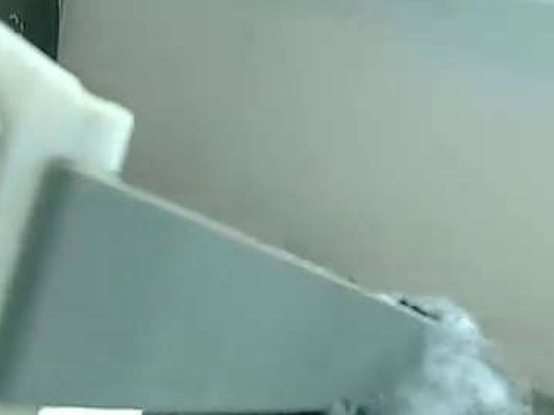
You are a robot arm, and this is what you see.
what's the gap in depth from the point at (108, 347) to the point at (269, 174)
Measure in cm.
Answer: 52.3
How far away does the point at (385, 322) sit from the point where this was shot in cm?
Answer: 10.3
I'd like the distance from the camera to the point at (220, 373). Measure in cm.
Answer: 8.3
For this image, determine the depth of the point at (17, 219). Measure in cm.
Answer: 6.5
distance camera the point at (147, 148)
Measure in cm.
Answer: 68.5
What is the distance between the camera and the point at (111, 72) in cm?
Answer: 70.3
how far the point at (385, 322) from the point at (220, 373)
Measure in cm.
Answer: 3.0
